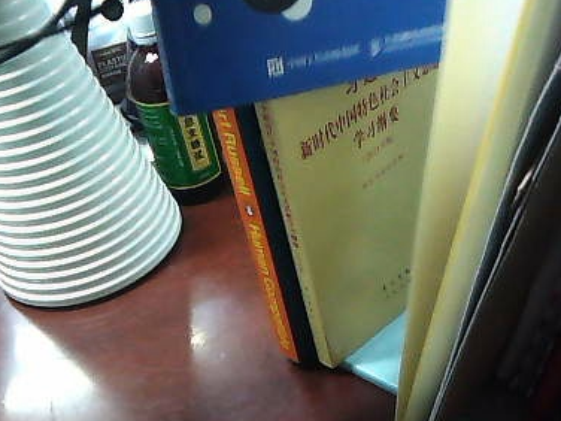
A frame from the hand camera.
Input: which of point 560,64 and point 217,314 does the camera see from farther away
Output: point 217,314
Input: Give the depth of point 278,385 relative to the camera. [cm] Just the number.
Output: 43.8
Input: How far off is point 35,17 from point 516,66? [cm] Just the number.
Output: 37.7
